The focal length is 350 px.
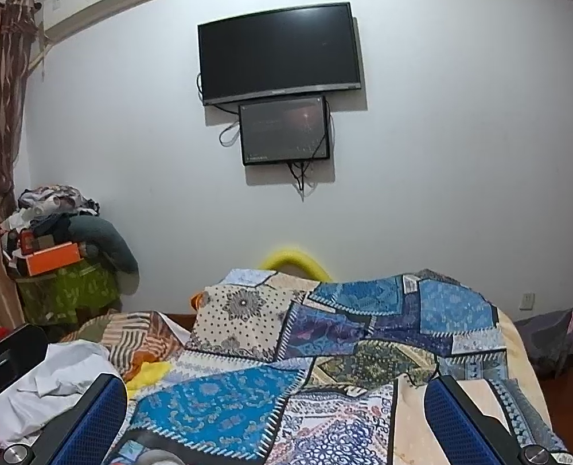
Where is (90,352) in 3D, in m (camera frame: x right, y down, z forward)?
(-0.659, 0.387, 1.007)

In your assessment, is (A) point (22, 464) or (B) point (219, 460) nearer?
(A) point (22, 464)

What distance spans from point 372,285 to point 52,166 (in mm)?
2044

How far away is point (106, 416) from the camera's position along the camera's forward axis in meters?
0.08

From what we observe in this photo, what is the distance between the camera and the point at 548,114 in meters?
1.35

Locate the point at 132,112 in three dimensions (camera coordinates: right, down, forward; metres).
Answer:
(-0.827, -0.686, 1.746)

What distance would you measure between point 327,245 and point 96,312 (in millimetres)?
1256

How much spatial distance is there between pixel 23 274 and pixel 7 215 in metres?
0.61

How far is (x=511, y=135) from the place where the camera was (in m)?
1.42

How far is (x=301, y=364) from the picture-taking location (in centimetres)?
64.2

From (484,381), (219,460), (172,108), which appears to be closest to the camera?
(219,460)

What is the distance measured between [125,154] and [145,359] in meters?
1.22

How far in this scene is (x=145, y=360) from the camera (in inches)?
40.60

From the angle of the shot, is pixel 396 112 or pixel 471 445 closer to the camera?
pixel 471 445

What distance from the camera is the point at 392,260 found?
1.65 m

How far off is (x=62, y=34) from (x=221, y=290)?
214.3cm

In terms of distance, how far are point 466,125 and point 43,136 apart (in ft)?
8.00

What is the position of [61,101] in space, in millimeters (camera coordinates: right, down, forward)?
(-1391, -882, 1811)

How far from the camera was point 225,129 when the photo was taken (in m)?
1.68

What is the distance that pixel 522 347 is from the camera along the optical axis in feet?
2.22

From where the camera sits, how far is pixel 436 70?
1.44m

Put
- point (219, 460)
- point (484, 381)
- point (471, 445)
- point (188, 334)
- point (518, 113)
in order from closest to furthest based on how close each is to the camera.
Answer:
point (471, 445) < point (219, 460) < point (484, 381) < point (188, 334) < point (518, 113)

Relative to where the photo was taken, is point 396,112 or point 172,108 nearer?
point 396,112
